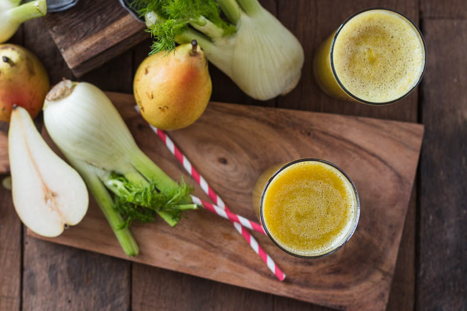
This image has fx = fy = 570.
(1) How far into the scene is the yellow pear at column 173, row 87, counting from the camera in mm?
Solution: 438 millimeters
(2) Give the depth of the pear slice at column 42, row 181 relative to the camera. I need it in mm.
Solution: 476 millimeters
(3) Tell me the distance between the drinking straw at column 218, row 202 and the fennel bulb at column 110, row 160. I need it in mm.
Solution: 97 millimeters
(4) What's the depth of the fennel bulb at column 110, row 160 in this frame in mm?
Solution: 481 millimeters
